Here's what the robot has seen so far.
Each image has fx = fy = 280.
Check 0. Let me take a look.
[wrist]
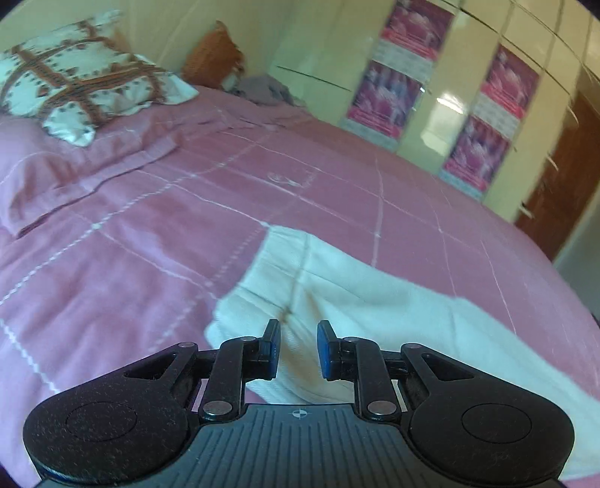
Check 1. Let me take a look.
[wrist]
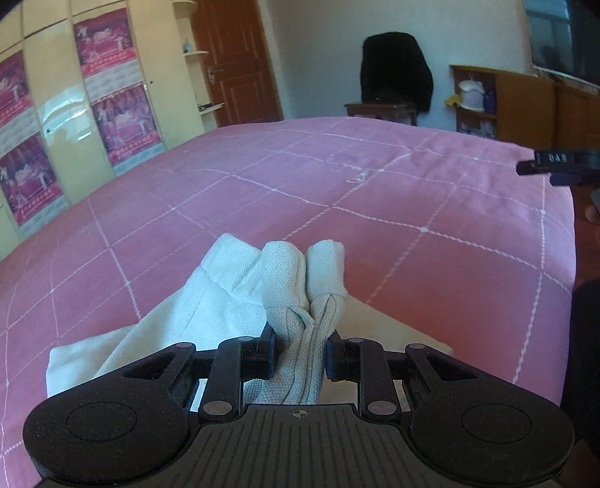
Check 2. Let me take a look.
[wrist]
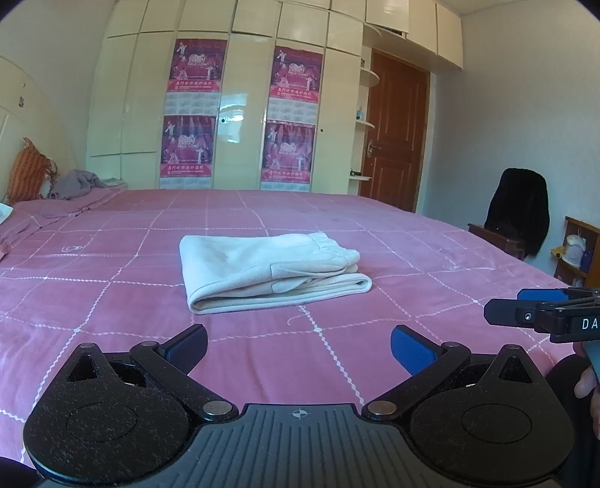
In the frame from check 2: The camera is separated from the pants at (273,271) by 45.6 cm.
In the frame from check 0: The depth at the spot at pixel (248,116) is 77.2 cm.
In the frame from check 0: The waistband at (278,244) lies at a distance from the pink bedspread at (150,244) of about 14.0 cm.
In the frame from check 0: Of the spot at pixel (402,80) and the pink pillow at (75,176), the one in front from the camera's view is the pink pillow at (75,176).
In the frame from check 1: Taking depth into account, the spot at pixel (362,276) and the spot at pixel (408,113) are 226.8 cm apart.
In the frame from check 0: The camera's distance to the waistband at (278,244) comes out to 28.1 cm.
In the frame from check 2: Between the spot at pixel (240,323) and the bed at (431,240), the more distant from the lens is the bed at (431,240).
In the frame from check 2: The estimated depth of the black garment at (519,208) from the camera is 203.5 cm.
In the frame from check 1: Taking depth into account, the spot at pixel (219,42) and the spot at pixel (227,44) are 9.6 cm apart.
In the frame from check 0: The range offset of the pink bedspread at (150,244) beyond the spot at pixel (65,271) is 7.2 cm.
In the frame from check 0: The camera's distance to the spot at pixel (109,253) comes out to 24.4 cm.
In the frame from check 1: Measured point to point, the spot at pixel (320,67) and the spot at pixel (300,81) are 35.5 cm apart.
